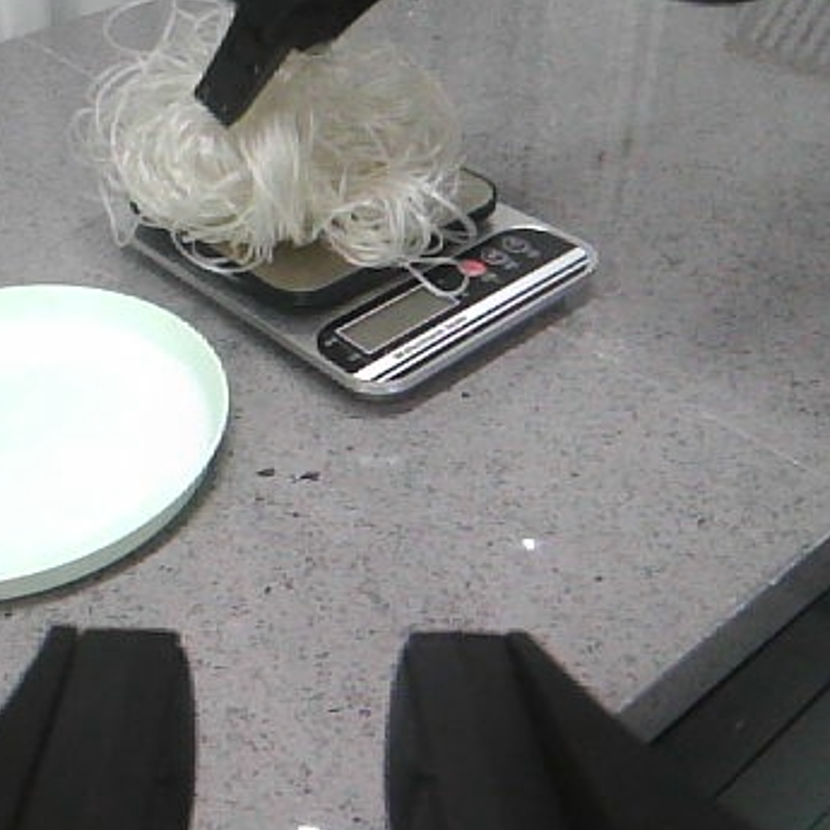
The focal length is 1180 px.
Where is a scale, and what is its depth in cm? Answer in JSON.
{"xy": [376, 330], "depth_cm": 49.3}
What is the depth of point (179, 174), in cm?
49.7
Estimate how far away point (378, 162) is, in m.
0.507
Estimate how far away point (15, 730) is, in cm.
9.4
